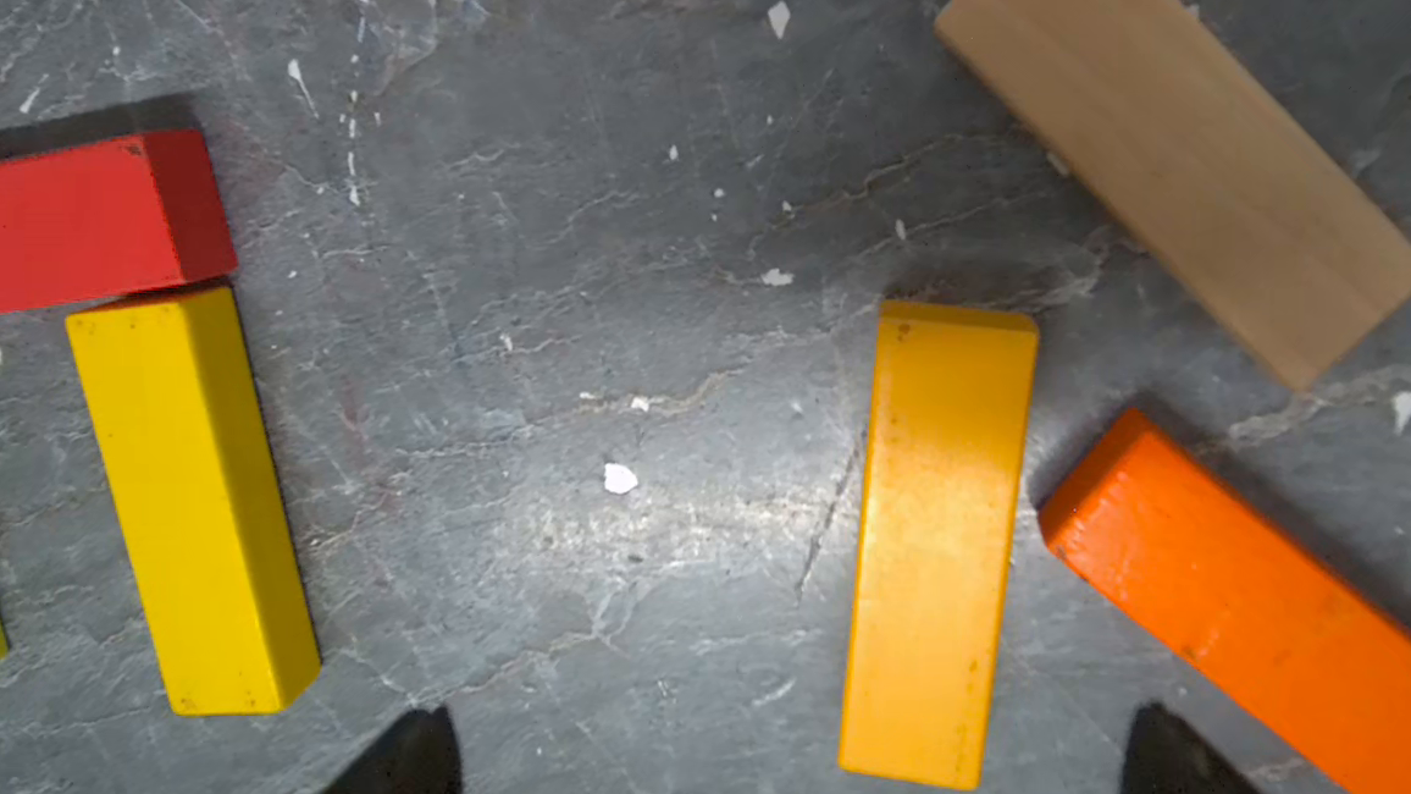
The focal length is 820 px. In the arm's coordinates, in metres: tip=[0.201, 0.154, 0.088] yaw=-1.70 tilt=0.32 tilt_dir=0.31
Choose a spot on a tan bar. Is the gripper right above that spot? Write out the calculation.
Tan bar: at (1184, 138)
Spot straight below the gripper: (866, 502)
Offset right in the picture ≈ 0.054 m
Offset up in the picture ≈ 0.065 m
Picture right, in the arm's axes = (cos(yaw), sin(yaw)) = (cos(-1.70), sin(-1.70)) = (-0.129, -0.992)
Picture up, in the arm's axes = (-sin(yaw), cos(yaw)) = (0.992, -0.129)
Move = offset right × picture right + offset up × picture up = 0.054 × (-0.129, -0.992) + 0.065 × (0.992, -0.129) = (0.058, -0.062) m
Target = tip + move = (0.201, 0.154) + (0.058, -0.062) = (0.259, 0.092) m
Length of the move = √(0.058² + (-0.062)²) = 0.085 m
Lined up (within 0.02 m)? 0.085 ≥ 0.02, so no
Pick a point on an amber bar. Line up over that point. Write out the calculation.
Amber bar: at (940, 547)
Spot straight below the gripper: (866, 502)
Offset right in the picture ≈ 0.014 m
Offset up in the picture ≈ -0.008 m
Picture right, in the arm's axes = (cos(yaw), sin(yaw)) = (cos(-1.70), sin(-1.70)) = (-0.129, -0.992)
Picture up, in the arm's axes = (-sin(yaw), cos(yaw)) = (0.992, -0.129)
Move = offset right × picture right + offset up × picture up = 0.014 × (-0.129, -0.992) + (-0.008) × (0.992, -0.129) = (-0.010, -0.013) m
Target = tip + move = (0.201, 0.154) + (-0.010, -0.013) = (0.191, 0.141) m
Length of the move = √((-0.010)² + (-0.013)²) = 0.016 m
Lined up already (within 0.02 m)? 0.016 < 0.02, so yes
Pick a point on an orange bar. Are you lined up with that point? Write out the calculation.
Orange bar: at (1285, 627)
Spot straight below the gripper: (866, 502)
Offset right in the picture ≈ 0.079 m
Offset up in the picture ≈ -0.020 m
Picture right, in the arm's axes = (cos(yaw), sin(yaw)) = (cos(-1.70), sin(-1.70)) = (-0.129, -0.992)
Picture up, in the arm's axes = (-sin(yaw), cos(yaw)) = (0.992, -0.129)
Move = offset right × picture right + offset up × picture up = 0.079 × (-0.129, -0.992) + (-0.020) × (0.992, -0.129) = (-0.030, -0.076) m
Target = tip + move = (0.201, 0.154) + (-0.030, -0.076) = (0.171, 0.078) m
Length of the move = √((-0.030)² + (-0.076)²) = 0.082 m
Lined up (within 0.02 m)? 0.082 ≥ 0.02, so no
